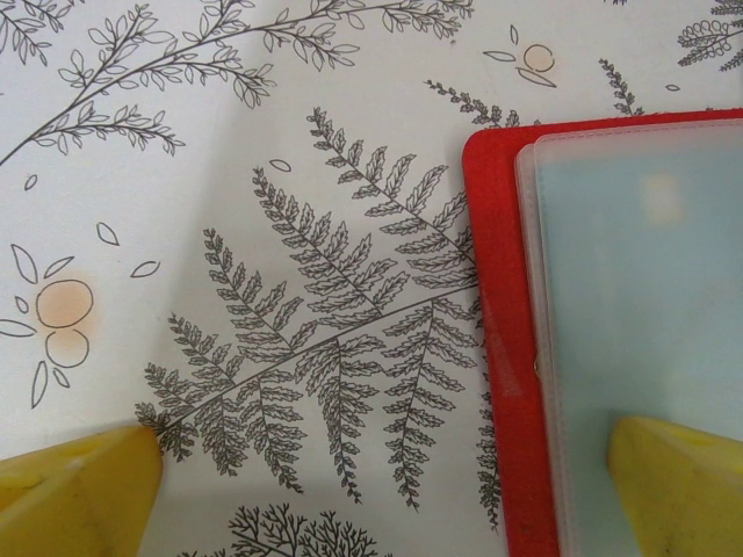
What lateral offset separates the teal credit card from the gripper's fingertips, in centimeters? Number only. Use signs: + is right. 5.5
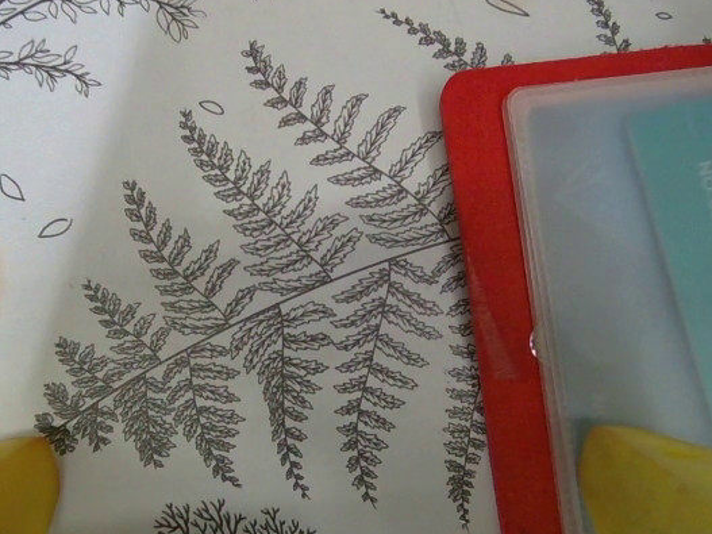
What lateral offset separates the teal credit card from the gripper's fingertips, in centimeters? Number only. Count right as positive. 6.8
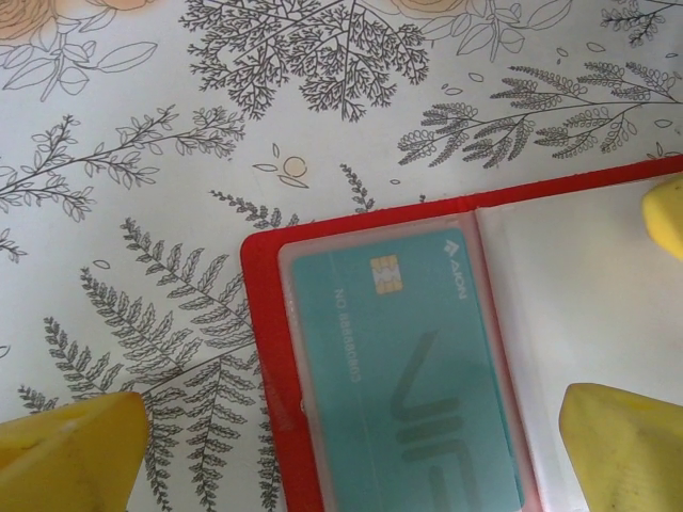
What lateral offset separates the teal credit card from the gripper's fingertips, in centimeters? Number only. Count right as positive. 1.7
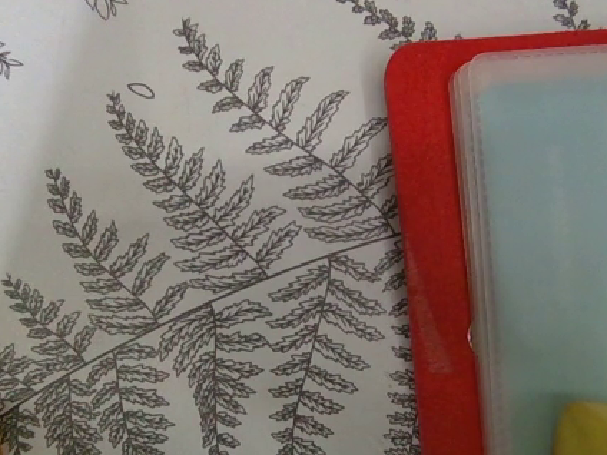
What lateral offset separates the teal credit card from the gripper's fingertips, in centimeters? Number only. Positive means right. 5.6
